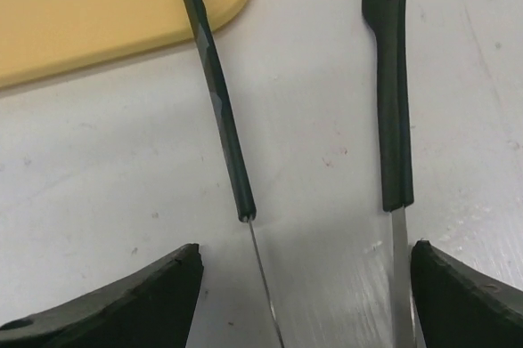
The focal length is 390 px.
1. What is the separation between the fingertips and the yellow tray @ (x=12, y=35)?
~18.0 cm
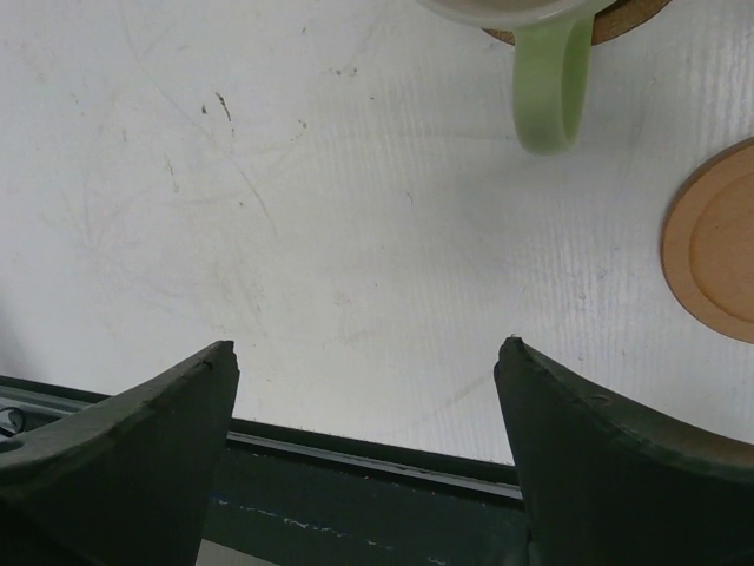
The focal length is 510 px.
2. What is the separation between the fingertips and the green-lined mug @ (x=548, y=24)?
~9.8 cm
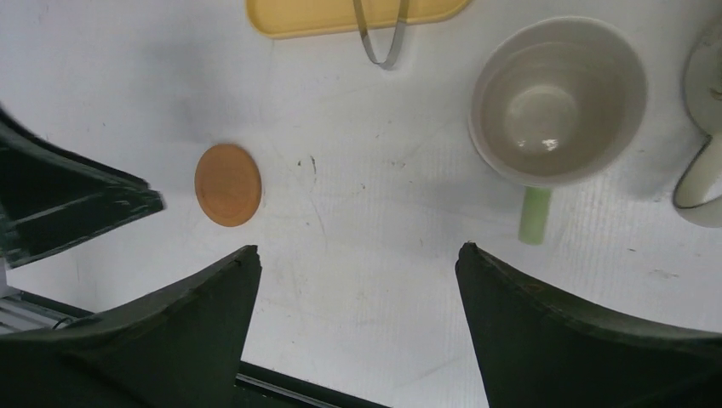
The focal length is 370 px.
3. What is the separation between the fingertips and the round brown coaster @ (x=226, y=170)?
~29.5 cm
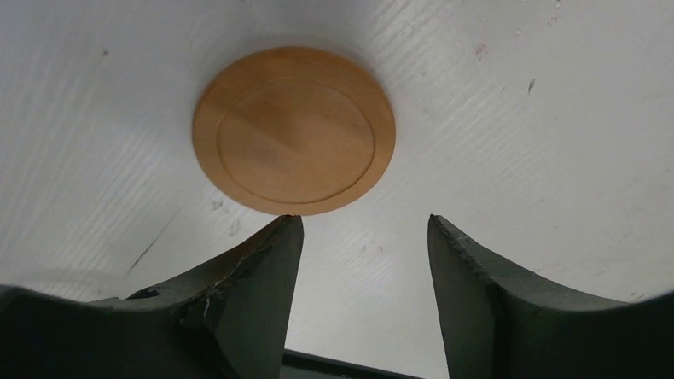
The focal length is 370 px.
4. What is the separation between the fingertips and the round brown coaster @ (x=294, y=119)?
~5.7 cm
